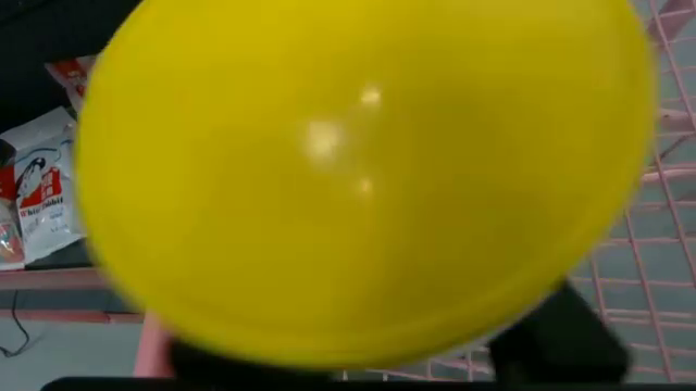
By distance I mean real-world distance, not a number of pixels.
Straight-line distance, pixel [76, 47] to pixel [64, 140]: 14 cm.
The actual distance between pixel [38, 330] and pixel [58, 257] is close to 95 cm.
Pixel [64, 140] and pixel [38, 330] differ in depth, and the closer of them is pixel [64, 140].
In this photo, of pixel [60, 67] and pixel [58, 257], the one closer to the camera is pixel [60, 67].
